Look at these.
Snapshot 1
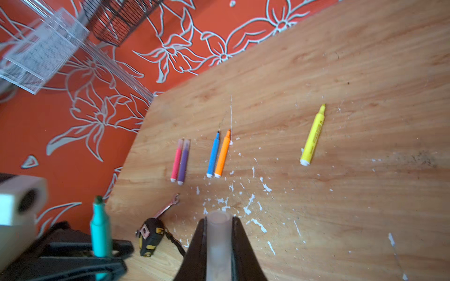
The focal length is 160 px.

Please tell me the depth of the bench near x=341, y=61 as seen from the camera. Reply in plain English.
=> Around 338 mm.
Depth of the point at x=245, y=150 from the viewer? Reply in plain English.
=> I'd estimate 369 mm.
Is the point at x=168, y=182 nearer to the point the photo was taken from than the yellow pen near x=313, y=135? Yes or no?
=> no
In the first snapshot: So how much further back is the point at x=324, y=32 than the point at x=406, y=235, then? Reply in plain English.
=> The gap is 217 mm.
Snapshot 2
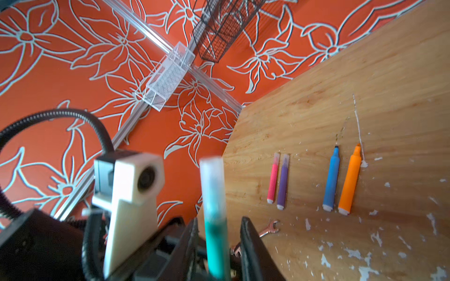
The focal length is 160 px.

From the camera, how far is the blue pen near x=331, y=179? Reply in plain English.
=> The depth is 292 mm.
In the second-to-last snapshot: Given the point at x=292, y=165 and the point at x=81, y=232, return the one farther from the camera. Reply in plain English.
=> The point at x=292, y=165.
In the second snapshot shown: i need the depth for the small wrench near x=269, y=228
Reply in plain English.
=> Estimated at 351 mm.
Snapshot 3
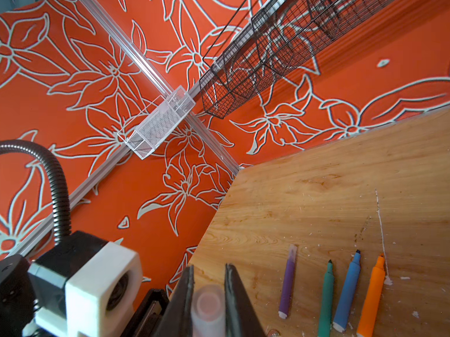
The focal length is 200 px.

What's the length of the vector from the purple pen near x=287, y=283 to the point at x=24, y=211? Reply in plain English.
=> Straight line: 686 mm.
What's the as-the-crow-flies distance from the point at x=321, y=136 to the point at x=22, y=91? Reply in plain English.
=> About 930 mm apart.
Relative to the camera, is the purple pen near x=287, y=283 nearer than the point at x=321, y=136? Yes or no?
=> yes
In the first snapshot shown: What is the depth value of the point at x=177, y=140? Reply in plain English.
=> Estimated at 552 mm.
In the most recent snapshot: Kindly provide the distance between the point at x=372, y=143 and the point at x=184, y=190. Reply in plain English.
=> About 623 mm.
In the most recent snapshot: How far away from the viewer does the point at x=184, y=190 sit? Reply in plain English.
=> Looks like 806 mm.
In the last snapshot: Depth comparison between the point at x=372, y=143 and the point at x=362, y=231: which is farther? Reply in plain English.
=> I'd go with the point at x=372, y=143.
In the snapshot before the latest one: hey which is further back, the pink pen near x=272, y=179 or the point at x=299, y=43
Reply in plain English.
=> The point at x=299, y=43, it's more distant.
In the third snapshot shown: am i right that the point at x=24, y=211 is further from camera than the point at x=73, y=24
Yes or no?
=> no
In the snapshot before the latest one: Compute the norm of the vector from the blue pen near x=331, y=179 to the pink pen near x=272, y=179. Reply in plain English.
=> About 141 mm apart.
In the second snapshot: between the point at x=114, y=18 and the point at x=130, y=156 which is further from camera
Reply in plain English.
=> The point at x=114, y=18 is deeper.
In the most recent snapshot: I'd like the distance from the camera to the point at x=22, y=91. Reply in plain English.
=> About 534 mm from the camera.
